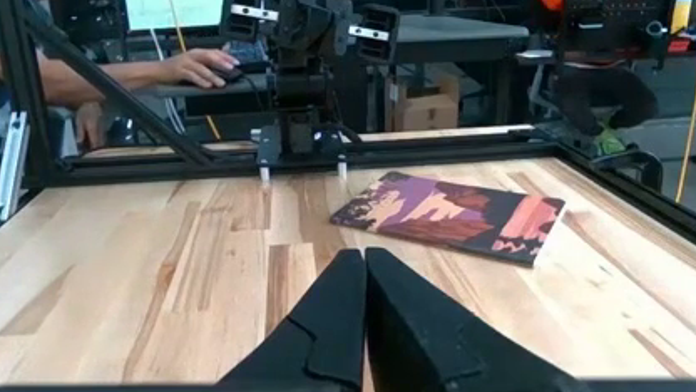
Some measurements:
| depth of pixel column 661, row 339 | 40 centimetres |
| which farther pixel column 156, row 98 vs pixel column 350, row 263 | pixel column 156, row 98 |
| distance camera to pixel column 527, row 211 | 60 centimetres |
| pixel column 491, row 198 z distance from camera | 64 centimetres |
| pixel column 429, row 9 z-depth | 158 centimetres |
